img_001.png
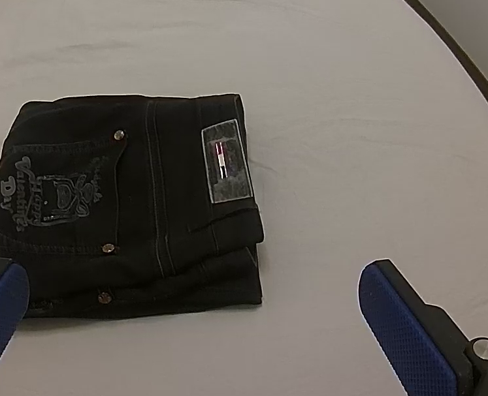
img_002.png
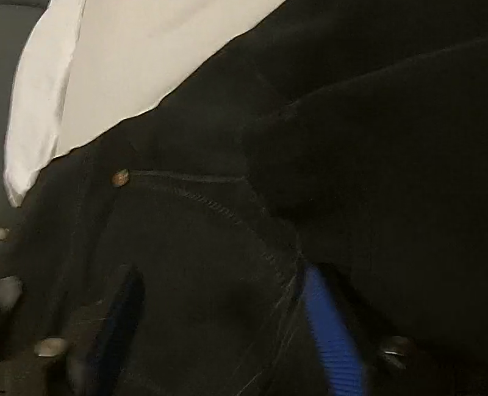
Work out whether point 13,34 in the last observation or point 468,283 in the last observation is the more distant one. point 13,34 in the last observation
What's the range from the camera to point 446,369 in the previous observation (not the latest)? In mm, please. 72mm
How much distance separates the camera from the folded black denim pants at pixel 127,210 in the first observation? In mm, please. 314mm
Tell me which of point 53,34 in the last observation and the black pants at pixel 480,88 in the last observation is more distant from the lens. point 53,34 in the last observation
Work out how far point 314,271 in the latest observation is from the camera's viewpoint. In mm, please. 114mm
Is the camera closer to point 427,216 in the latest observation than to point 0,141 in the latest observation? yep
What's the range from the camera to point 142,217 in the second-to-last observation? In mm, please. 309mm
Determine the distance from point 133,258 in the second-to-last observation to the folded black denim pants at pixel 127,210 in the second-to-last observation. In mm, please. 45mm
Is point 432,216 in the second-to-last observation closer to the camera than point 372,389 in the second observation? nope
